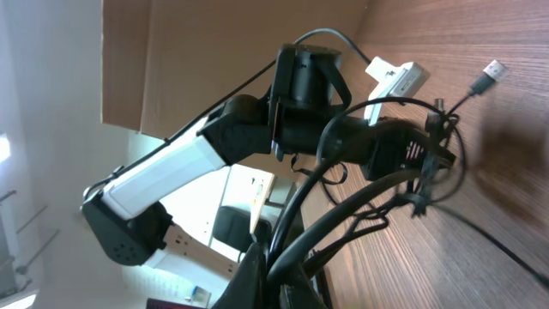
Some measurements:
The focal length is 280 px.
The camera depth at the point at [453, 293] is 29.0 centimetres.
In the comparison between the point at [533, 218] and the point at [57, 56], the closer to the camera is the point at [533, 218].
The point at [517, 27] lies at roughly 29.7 centimetres from the camera.
In this image, the depth of the point at [289, 56] is roughly 29.3 centimetres.
Judging by eye, the point at [527, 168] is 25.0 centimetres from the camera.
From where the picture was taken, the point at [160, 262] is about 42.2 centimetres away.
The point at [289, 56] and the point at [453, 293] sit about 30.3 centimetres from each other.
Between the point at [527, 168] and the point at [533, 218], the distance is 4.5 centimetres.
